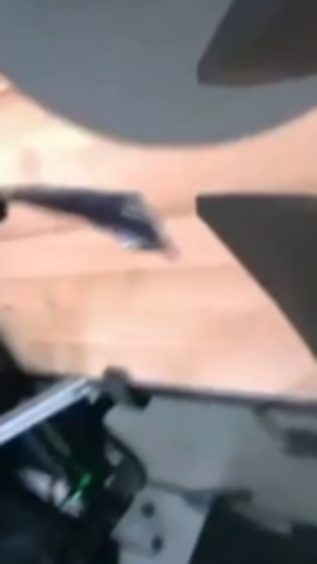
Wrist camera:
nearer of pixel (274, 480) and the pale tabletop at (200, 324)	the pale tabletop at (200, 324)
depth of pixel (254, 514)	253cm
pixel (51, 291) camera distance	57cm
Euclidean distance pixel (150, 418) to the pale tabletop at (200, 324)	204cm
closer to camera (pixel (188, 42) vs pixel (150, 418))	pixel (188, 42)
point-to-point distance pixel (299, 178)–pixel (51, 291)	31cm
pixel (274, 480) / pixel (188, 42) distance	223cm
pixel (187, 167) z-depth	37cm
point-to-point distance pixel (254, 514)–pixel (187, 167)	243cm
